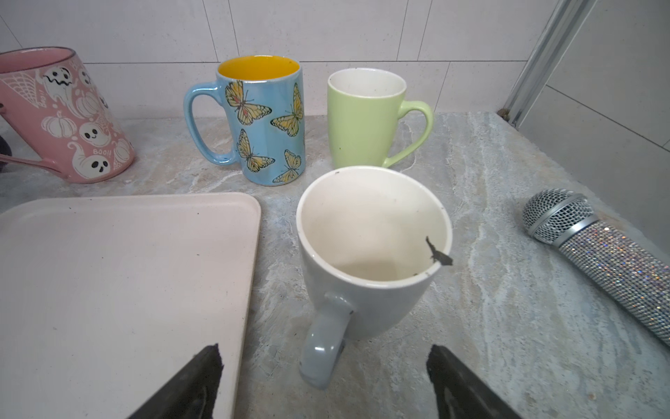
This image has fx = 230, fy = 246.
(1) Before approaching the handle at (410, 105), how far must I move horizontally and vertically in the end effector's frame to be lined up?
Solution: Right 8.7 centimeters and up 8.0 centimeters
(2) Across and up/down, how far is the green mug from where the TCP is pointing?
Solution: Right 4.7 centimeters and up 4.5 centimeters
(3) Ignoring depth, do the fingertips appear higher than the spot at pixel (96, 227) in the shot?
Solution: No
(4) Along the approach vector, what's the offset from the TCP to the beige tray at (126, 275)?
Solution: 10.6 centimeters
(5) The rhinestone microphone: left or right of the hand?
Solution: Right
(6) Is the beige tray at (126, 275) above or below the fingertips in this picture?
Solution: Above
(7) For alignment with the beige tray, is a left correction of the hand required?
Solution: Yes
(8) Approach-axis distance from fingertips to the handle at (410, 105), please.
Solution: 20.6 centimeters
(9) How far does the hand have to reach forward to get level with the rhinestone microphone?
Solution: 13.1 centimeters
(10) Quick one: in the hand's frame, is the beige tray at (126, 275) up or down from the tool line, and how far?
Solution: Down 4.8 centimeters
